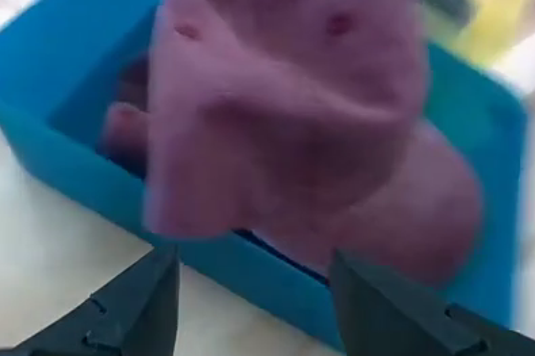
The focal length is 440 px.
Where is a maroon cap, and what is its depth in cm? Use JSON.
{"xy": [298, 103], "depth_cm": 14.8}
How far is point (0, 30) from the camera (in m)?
0.179
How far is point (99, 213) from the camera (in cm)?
22.1
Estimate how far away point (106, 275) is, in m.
0.214
